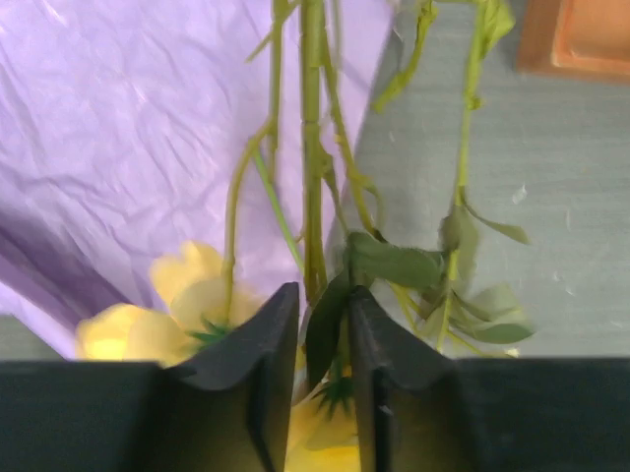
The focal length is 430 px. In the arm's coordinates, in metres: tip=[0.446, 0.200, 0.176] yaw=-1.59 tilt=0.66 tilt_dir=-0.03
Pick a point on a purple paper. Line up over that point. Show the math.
Purple paper: at (93, 98)
Where the gripper would land: (323, 218)
Error right in the image ≈ -0.151 m
Error up in the image ≈ 0.082 m
Image right, in the arm's axes = (cos(yaw), sin(yaw)) = (cos(-1.59), sin(-1.59)) = (-0.019, -1.000)
Image up, in the arm's axes = (-sin(yaw), cos(yaw)) = (1.000, -0.019)
Move = error right × image right + error up × image up = -0.151 × (-0.019, -1.000) + 0.082 × (1.000, -0.019) = (0.085, 0.149) m
Target = tip + move = (0.446, 0.200) + (0.085, 0.149) = (0.531, 0.349) m
Distance to move = √(0.085² + 0.149²) = 0.172 m
Lined up to begin with (within 0.02 m)? 0.172 ≥ 0.02, so no
